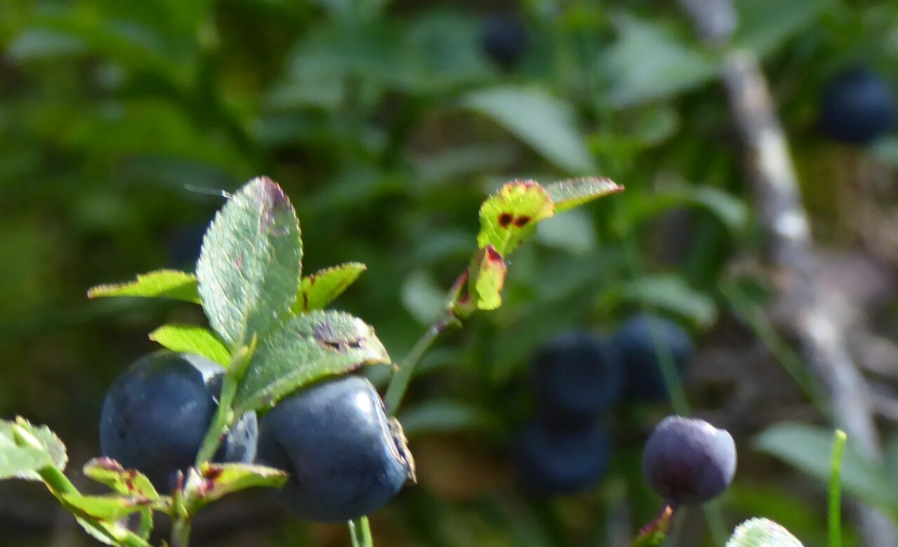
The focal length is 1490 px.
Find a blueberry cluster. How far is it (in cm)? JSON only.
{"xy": [285, 437], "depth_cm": 8.3}
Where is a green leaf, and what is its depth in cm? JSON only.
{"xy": [250, 263], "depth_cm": 8.7}
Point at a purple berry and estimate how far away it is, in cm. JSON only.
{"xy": [689, 460], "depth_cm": 8.9}
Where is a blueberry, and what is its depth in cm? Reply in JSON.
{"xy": [168, 417], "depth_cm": 8.3}
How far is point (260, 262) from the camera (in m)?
0.087
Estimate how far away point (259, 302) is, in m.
0.086
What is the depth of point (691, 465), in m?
0.089
